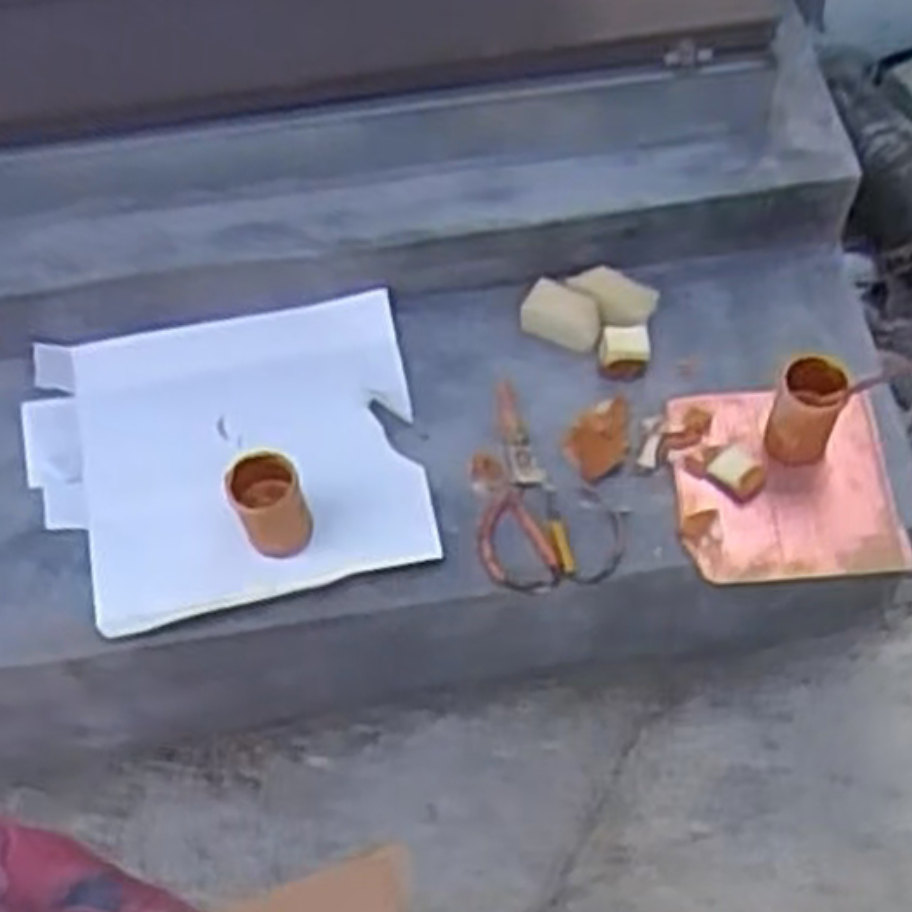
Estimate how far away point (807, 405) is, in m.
1.051
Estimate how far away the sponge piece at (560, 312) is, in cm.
114.7
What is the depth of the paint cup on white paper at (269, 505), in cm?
103.5
